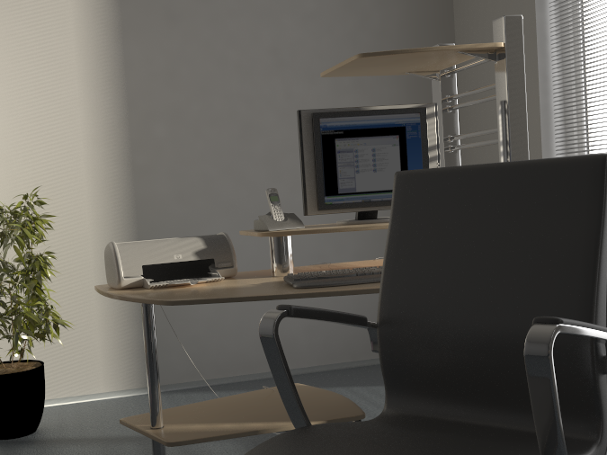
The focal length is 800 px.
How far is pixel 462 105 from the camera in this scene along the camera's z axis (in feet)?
10.2

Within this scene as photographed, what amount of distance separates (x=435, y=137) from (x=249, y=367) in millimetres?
2013

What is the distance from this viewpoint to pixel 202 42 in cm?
433

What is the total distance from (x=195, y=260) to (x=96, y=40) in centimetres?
185

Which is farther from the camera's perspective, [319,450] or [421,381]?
[421,381]

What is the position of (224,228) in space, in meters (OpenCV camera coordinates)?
(-0.44, 0.01, 4.38)

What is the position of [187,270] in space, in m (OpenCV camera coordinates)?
(-0.41, 0.15, 2.78)

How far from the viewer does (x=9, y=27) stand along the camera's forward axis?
158 inches

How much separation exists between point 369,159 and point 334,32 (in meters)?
1.88

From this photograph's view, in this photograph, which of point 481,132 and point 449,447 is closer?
point 449,447

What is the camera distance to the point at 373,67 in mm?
2987

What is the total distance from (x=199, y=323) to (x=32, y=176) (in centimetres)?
118

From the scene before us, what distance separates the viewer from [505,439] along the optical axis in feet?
5.24

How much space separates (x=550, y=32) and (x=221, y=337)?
91.3 inches

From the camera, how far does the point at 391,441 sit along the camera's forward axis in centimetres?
147

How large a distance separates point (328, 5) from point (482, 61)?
179cm

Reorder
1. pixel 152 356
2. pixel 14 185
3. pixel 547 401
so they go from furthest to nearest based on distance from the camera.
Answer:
1. pixel 14 185
2. pixel 152 356
3. pixel 547 401

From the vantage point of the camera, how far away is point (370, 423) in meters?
1.72

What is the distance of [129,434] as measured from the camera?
3.48m

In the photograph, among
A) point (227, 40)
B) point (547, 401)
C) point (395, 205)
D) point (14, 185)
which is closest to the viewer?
point (547, 401)

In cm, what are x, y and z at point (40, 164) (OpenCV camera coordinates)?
(-136, -33, 408)

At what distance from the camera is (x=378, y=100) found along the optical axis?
465cm

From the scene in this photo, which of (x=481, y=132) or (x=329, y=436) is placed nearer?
(x=329, y=436)
